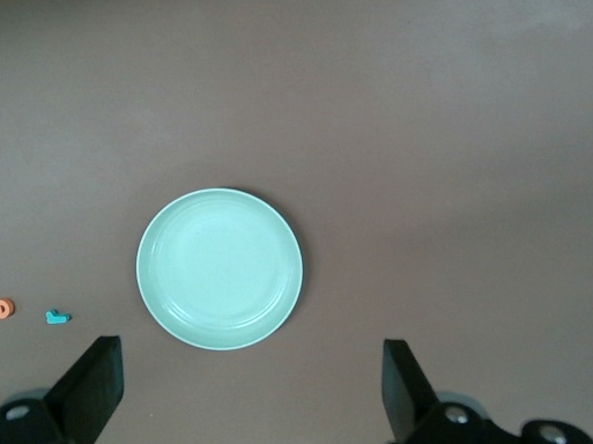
How far past the fingertips, in the pointing direction, is the blue plate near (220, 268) in m?
Answer: 0.384 m
What's the left-right separation from the fingertips to the blue plate in m?
Answer: Left 0.067 m
